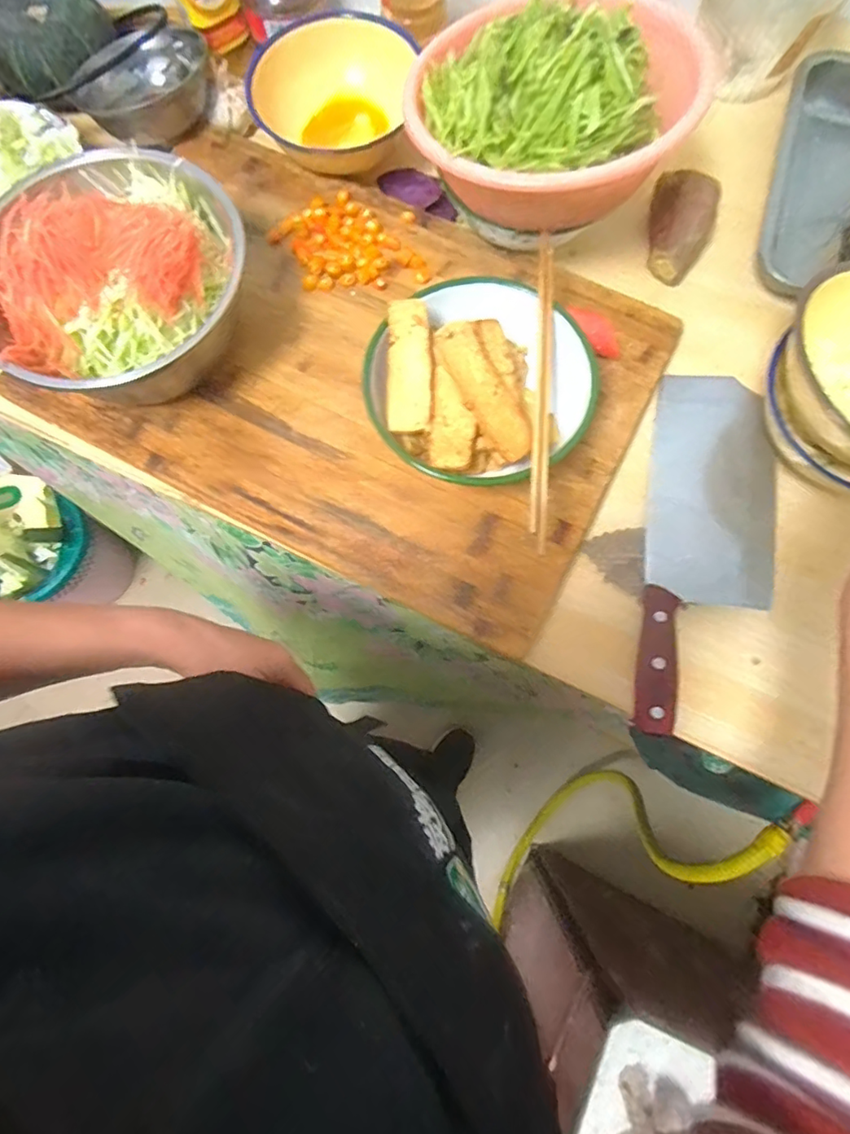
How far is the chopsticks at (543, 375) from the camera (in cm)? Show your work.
Edge pixels: (548, 235), (537, 549)
Real size ≈ 24.0 cm
Size in the image = √((548 - 537)² + (549 - 235)²) = 314 px
Focal length ≈ 550 px
Distance from the camera = focal length · real size / size in the image = 550 · 24.0 / 314 = 42.0 cm
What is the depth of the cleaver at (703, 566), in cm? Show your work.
Edge pixels: (690, 375), (669, 736)
Real size ≈ 31.4 cm
Size in the image = √((690 - 669)² + (736 - 375)²) = 362 px
Distance from the camera = focal length · real size / size in the image = 550 · 31.4 / 362 = 47.7 cm
